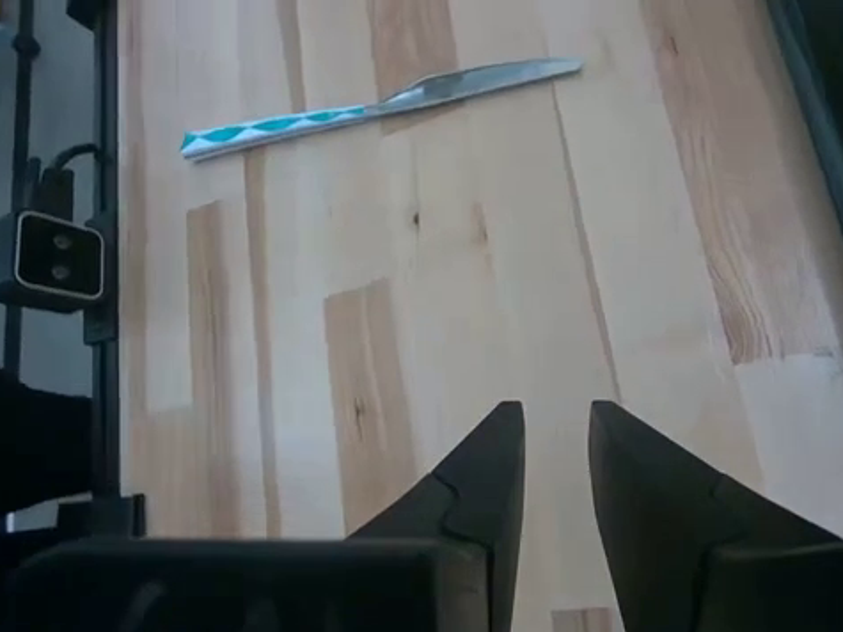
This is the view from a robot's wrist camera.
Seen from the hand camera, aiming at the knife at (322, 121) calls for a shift up.
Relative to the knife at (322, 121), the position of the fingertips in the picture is lower.
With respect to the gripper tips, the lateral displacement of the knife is 0.104 metres to the left.
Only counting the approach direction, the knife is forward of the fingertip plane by 0.222 metres.
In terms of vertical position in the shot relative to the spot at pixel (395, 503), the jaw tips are further up.
